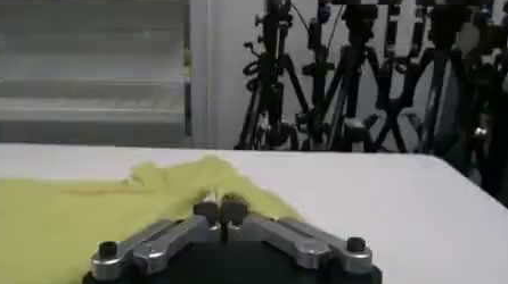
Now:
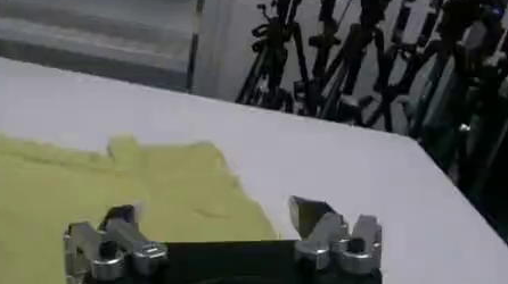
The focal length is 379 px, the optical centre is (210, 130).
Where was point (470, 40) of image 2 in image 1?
[464, 42]
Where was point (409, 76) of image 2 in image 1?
[409, 88]
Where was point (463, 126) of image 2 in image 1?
[477, 130]
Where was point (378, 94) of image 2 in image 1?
[382, 111]
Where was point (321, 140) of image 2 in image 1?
[342, 175]
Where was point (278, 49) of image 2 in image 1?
[273, 84]
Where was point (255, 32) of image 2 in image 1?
[247, 71]
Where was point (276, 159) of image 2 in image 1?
[299, 207]
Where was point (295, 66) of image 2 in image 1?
[293, 98]
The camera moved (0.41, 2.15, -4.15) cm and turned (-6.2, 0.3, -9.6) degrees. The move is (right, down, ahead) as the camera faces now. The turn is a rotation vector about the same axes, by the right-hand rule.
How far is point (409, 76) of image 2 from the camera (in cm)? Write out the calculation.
Same point in image 1: (409, 88)
Lens distortion: small
Without the rotation = (409, 88) rotated by (6.2, -0.3, 9.6) degrees = (417, 80)
Shift in x = 417 - 409 = 8 px, too small to triangulate
Depth by eye ≈ 133.8 cm
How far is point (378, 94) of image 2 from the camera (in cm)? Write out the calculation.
Same point in image 1: (382, 111)
Lens distortion: small
Without the rotation = (382, 111) rotated by (6.2, -0.3, 9.6) degrees = (385, 99)
Shift in x = 385 - 378 = 7 px, too small to triangulate
Depth by eye ≈ 136.0 cm
